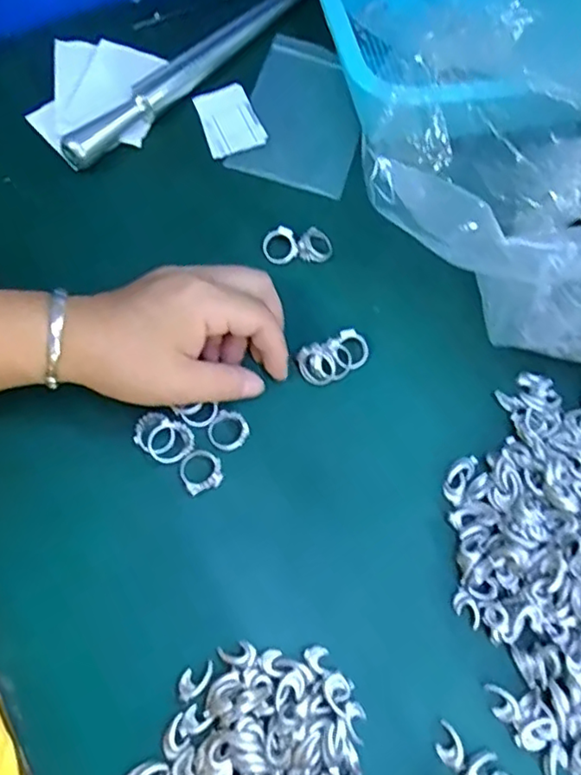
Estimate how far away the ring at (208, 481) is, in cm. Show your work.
Edge pixels: (196, 449), (196, 496)
Real size ~ 2.5 cm
Size in the image = 496 - 449 = 47 px
Focal length ~ 620 px
Distance from the camera = focal length * real size / size in the image = 620 * 2.5 / 47 = 33.0 cm
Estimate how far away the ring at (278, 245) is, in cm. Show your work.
Edge pixels: (280, 225), (280, 265)
Real size ~ 2.5 cm
Size in the image = 265 - 225 = 40 px
Distance from the camera = focal length * real size / size in the image = 620 * 2.5 / 40 = 38.8 cm
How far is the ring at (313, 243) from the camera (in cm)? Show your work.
Edge pixels: (314, 226), (314, 263)
Real size ~ 2.3 cm
Size in the image = 263 - 226 = 37 px
Distance from the camera = focal length * real size / size in the image = 620 * 2.3 / 37 = 38.5 cm
